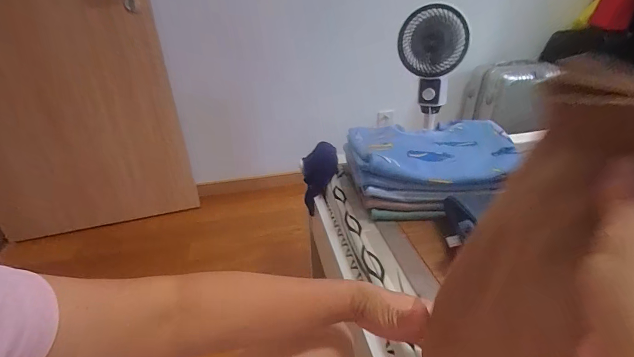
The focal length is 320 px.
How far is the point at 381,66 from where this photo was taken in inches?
42.14

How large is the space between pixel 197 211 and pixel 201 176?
18.5cm

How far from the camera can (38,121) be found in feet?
3.983

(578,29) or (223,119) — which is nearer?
(223,119)

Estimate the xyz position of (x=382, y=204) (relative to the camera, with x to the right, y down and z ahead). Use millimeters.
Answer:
(134, 53, 664)

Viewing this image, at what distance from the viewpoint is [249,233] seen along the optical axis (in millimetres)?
1370

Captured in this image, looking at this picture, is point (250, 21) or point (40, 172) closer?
point (250, 21)

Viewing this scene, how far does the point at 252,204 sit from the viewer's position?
1.480m

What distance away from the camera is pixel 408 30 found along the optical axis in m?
0.991

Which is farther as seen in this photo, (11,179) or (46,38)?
(11,179)

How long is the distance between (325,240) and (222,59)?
26.91 inches

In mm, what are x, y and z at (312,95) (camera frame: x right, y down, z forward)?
(-18, -296, 1156)

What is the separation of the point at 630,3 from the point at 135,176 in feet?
7.044

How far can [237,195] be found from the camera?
1555 millimetres

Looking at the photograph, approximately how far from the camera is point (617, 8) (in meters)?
1.304

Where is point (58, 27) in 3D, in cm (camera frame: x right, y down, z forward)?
(-85.8, -49.9, 107.1)

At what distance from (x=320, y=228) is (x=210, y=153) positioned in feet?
2.099

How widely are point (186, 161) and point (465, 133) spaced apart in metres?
1.162

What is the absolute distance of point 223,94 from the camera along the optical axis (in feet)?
3.792

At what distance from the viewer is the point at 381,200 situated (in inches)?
26.03

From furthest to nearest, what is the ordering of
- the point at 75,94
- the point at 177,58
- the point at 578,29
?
the point at 578,29 → the point at 75,94 → the point at 177,58

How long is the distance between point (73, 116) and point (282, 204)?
882 millimetres

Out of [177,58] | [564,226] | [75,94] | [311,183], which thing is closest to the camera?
[564,226]
